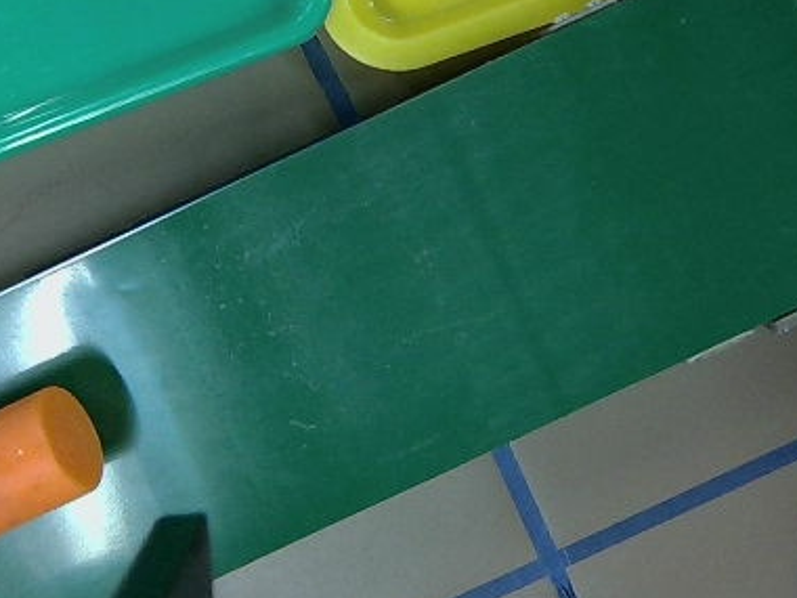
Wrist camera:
Operator: How far forward, along the gripper's axis, is the plain orange cylinder from the tips of the jaws?
Robot: Around 20.7 centimetres.
Operator: To get my fingers lined up with the plain orange cylinder, which way and how far do I move sideways?
Robot: 16.5 centimetres to the left.
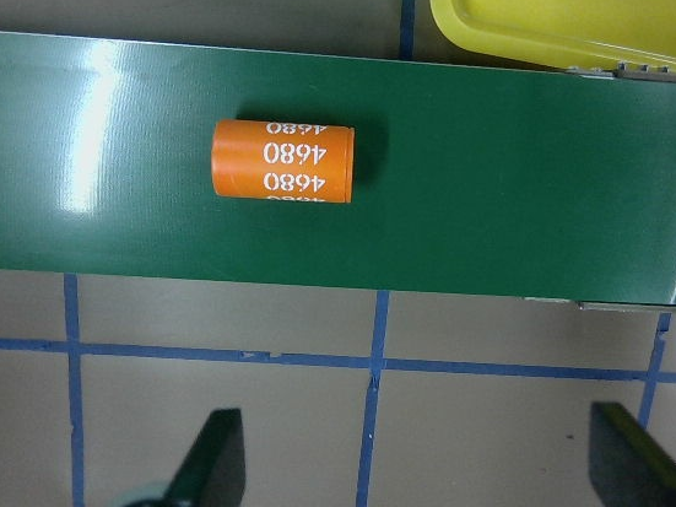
Operator: How far forward, along the gripper's axis, is the orange cylinder at <263, 160> from the tips of the jaws?
Robot: Around 17.1 centimetres.
Operator: To get my fingers lined up with the orange cylinder at <263, 160>, which way and how far do I move sideways?
Robot: 7.3 centimetres to the left.
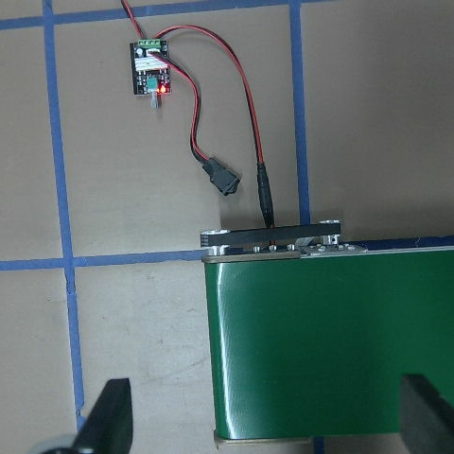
Operator: How far forward, along the gripper's axis, is the small circuit board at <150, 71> from the tips of the jaws?
Robot: Around 27.8 centimetres.
Operator: To get my fingers lined up with the small circuit board, which way and how far do I move sideways?
Robot: 8.8 centimetres to the left.
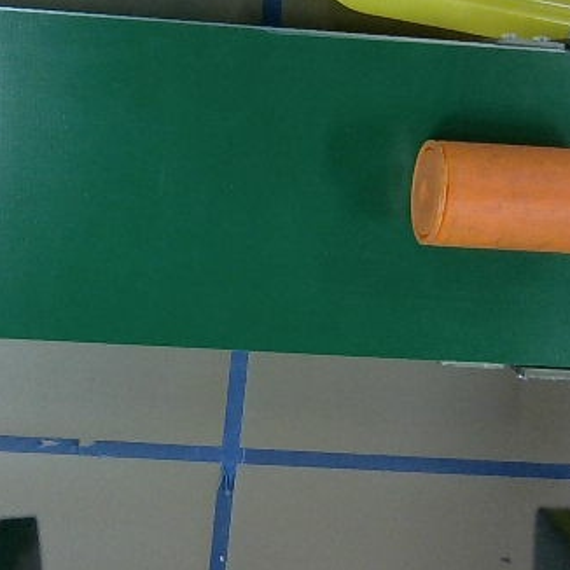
Operator: How far forward, along the gripper's axis, is the plain orange cylinder at <527, 198> from the tips of the jaws?
Robot: Around 18.8 centimetres.
Operator: To get my fingers lined up with the plain orange cylinder at <527, 198>, which way and how far do I move sideways?
Robot: 11.5 centimetres to the right.
